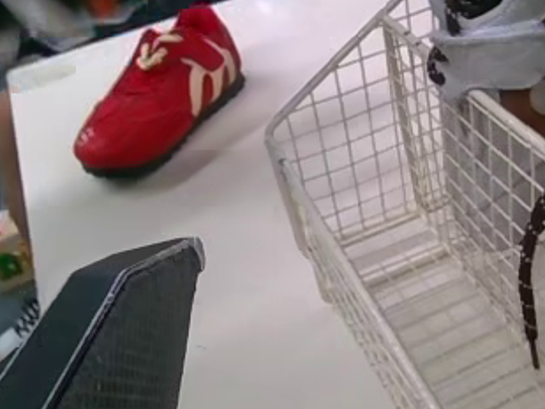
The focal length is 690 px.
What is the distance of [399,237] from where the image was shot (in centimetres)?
41.5

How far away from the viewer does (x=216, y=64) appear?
1.799 ft

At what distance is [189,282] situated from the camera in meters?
0.102

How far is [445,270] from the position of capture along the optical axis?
1.247ft

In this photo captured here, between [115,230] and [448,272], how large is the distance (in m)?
0.237

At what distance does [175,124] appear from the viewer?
519 mm

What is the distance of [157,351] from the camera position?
0.085 metres

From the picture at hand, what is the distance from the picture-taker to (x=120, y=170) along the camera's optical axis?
0.506m

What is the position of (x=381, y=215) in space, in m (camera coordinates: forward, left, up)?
(0.434, -0.070, -0.007)

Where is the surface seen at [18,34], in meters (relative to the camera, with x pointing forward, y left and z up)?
(0.306, 0.102, 0.069)

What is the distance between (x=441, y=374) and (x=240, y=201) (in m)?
0.207

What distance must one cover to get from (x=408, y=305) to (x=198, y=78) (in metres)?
0.257

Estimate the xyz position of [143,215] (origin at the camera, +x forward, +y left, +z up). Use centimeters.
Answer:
(50.3, 8.7, -0.9)

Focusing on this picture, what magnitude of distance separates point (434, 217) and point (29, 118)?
40.8 cm

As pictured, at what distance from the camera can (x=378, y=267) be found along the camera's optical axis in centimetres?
40.0

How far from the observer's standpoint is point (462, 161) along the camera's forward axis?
28.4 cm
